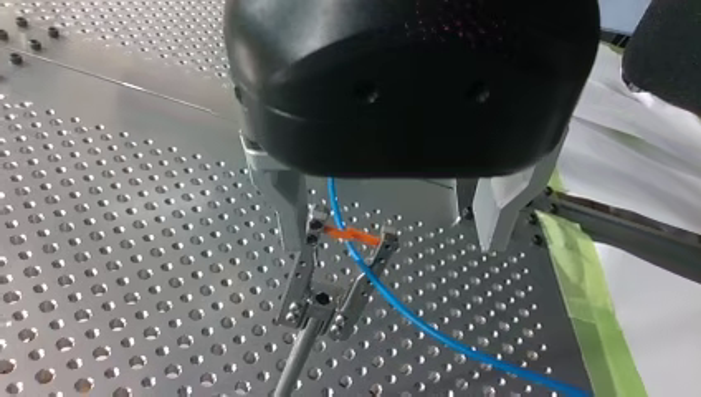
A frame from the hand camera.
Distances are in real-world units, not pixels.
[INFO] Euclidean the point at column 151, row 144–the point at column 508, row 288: 32.0 cm
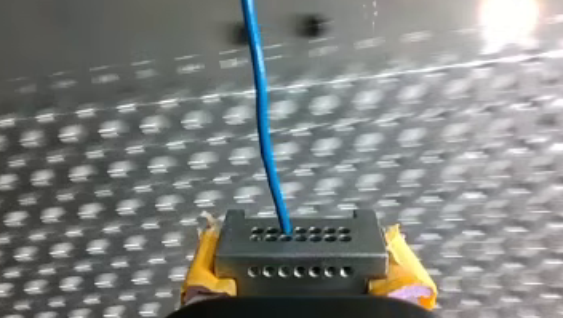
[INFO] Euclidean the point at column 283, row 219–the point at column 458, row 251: 14.3 cm
